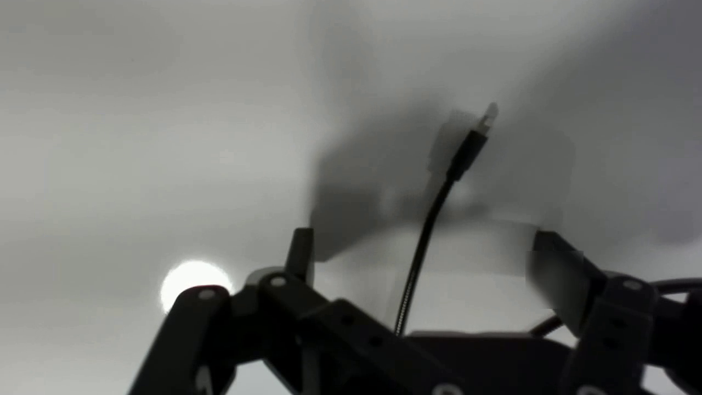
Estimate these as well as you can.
Of point (81, 284) and point (572, 309), the one in front from the camera's view is point (572, 309).
Of point (344, 364) and point (73, 96), the one in front from the camera's view is point (344, 364).
Of point (83, 210) and point (558, 36), the one in front from the camera's view is point (558, 36).
Point (465, 26) has a depth from the camera of 14.8 cm.
